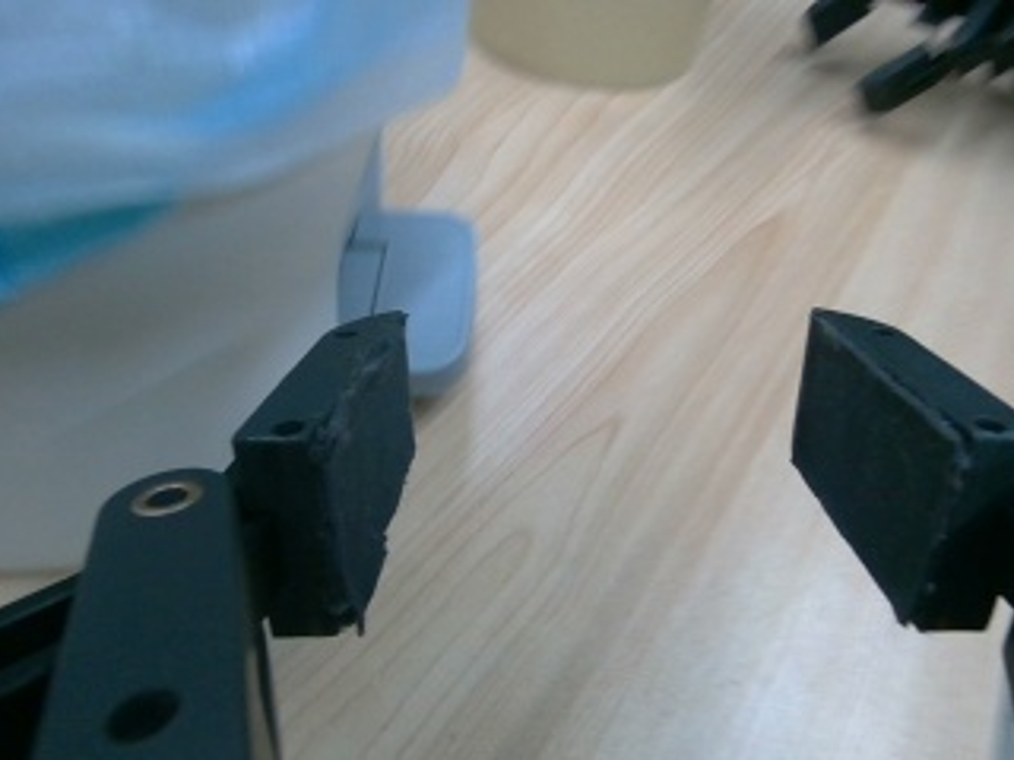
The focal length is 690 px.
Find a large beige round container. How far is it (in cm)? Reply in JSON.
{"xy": [609, 42], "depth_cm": 34.1}
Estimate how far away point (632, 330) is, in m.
0.248
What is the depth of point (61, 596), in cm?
6.8
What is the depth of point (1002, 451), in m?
0.072
